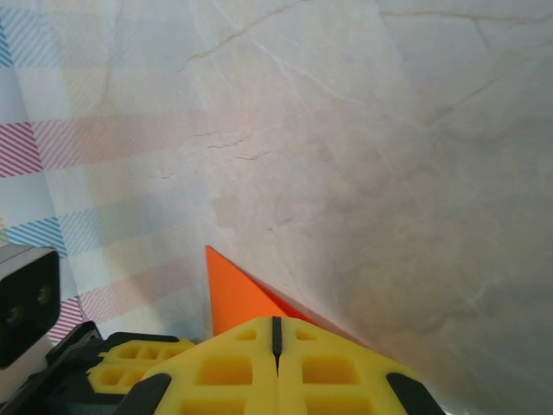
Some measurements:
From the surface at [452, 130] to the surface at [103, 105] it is 22 cm.
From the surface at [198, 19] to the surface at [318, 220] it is 8 cm.
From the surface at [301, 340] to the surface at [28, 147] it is 67 cm.
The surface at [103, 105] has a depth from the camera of 22 cm.
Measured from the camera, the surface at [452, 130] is 6 cm away.
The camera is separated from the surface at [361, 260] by 9 cm.
